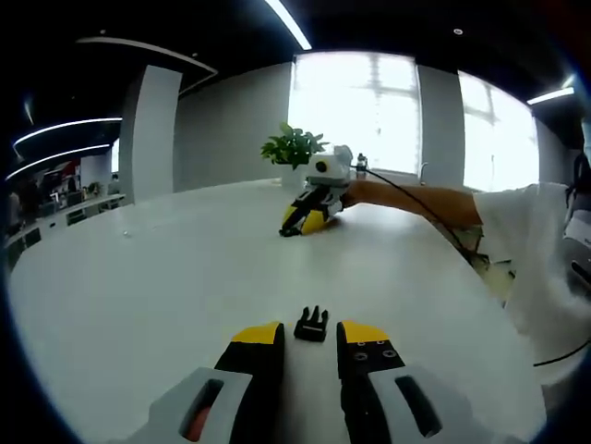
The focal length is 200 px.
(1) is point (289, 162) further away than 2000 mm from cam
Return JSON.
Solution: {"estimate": false}
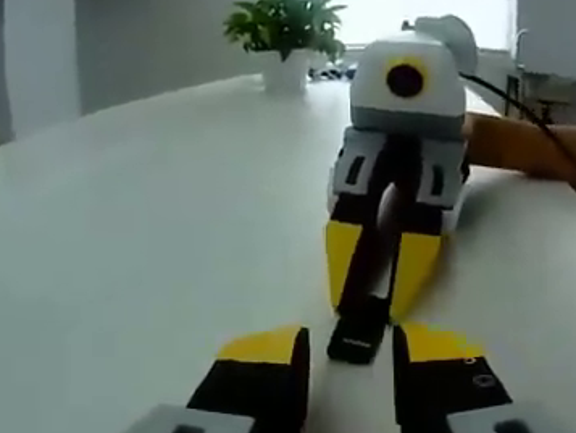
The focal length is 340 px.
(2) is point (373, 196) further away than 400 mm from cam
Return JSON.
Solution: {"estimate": false}
